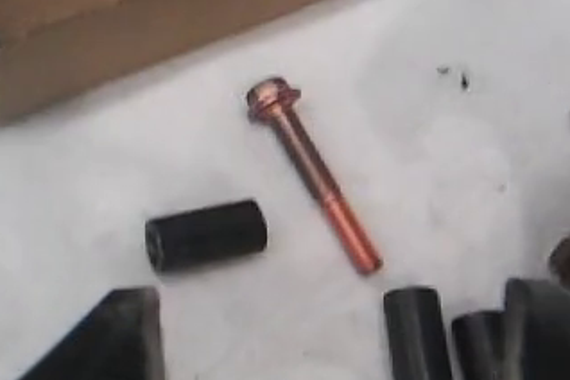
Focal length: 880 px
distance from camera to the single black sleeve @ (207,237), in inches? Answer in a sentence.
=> From where the picture was taken, the single black sleeve @ (207,237) is about 10.1 in away.
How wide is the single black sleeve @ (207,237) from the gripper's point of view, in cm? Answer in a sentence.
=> Measured across, the single black sleeve @ (207,237) comes to 1.7 cm.
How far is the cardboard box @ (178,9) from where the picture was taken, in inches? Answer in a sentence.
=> The camera sees the cardboard box @ (178,9) at a depth of 10.5 in.
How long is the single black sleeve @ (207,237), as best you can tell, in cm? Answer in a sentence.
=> The real-world length of the single black sleeve @ (207,237) comes to approximately 3.6 cm.
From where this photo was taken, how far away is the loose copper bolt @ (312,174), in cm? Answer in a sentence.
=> The loose copper bolt @ (312,174) is at a depth of 28.5 cm.
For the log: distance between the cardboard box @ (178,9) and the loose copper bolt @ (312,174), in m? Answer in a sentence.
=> A straight line from the cardboard box @ (178,9) to the loose copper bolt @ (312,174) would be 0.068 m long.
